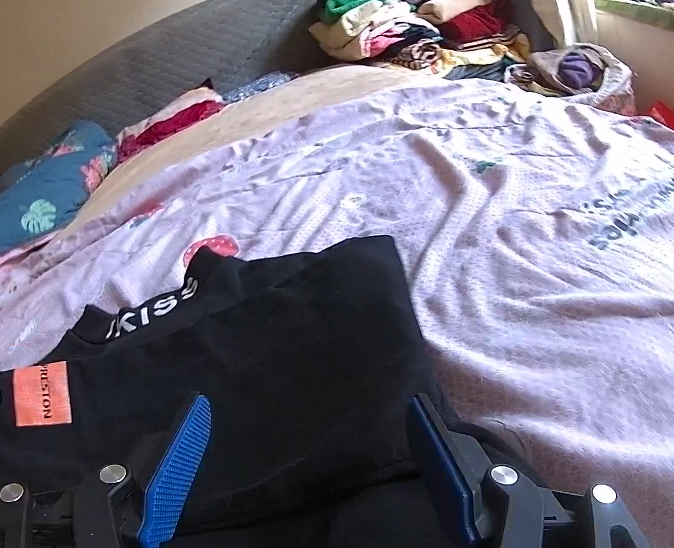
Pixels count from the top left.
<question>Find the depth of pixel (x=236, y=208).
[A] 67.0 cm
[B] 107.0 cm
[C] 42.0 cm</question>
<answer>[C]</answer>
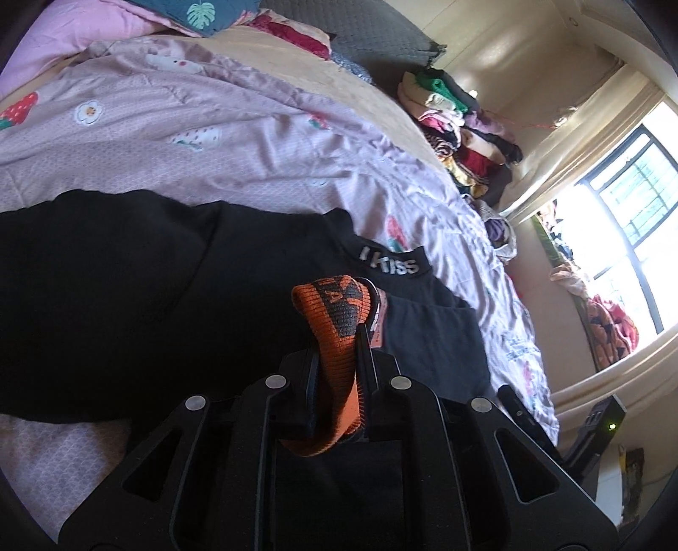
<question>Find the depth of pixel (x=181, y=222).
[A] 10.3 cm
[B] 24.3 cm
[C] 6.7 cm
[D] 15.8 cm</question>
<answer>[D]</answer>
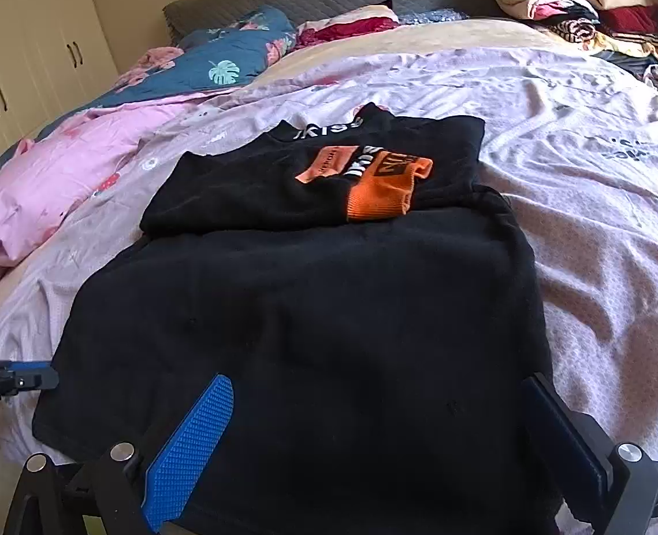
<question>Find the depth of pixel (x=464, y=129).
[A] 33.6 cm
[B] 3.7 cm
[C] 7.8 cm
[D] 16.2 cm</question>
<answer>[A]</answer>
